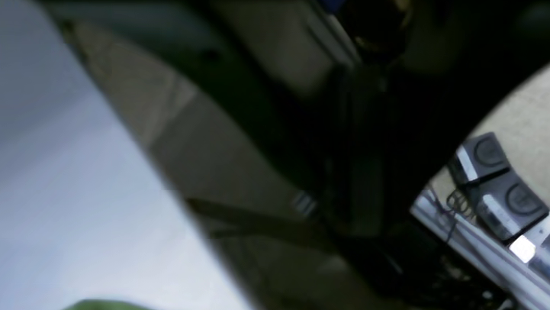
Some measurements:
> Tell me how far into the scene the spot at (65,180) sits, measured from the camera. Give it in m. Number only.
0.276
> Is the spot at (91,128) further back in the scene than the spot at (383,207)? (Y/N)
Y
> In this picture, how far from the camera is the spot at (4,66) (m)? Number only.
0.396
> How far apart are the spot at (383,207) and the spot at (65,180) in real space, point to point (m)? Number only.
0.232
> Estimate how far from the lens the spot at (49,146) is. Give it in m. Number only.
0.303
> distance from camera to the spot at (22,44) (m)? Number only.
0.395
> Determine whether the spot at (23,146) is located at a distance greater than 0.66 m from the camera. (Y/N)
N
